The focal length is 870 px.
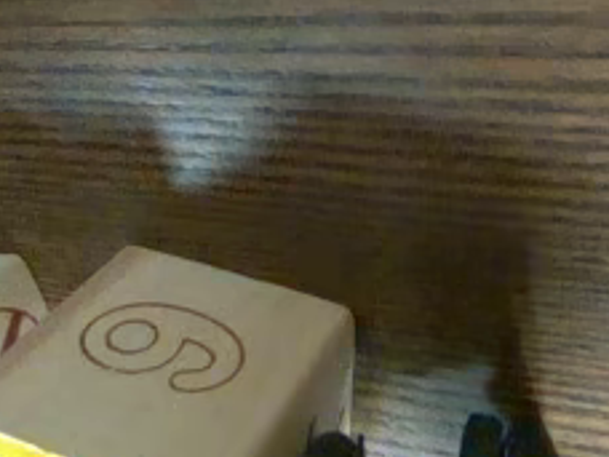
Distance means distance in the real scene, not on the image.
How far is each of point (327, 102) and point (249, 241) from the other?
0.021 m

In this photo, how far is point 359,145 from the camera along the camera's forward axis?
0.087 metres

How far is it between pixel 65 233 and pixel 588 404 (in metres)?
0.066

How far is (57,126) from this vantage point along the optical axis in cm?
10.4

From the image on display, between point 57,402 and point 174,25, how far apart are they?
0.039 meters

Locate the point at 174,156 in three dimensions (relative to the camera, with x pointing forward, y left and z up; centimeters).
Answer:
(9.8, 1.4, 0.8)

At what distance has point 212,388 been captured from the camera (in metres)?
0.087

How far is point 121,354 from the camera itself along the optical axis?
91 millimetres

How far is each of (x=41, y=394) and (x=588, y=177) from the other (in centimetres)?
5.6

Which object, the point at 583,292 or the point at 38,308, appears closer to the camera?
the point at 583,292

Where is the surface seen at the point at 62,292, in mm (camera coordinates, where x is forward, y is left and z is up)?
(119, 32, -8)

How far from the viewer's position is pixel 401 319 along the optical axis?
9.6 cm

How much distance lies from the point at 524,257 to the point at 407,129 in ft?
0.057

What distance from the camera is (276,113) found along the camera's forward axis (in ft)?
0.293

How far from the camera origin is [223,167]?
9.6cm

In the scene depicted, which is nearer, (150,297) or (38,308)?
(150,297)

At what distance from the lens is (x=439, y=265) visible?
90 millimetres

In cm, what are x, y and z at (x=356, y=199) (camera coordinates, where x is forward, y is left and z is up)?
(9.0, -0.6, 0.3)

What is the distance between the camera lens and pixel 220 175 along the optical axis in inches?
3.80

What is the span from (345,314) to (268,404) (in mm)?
16
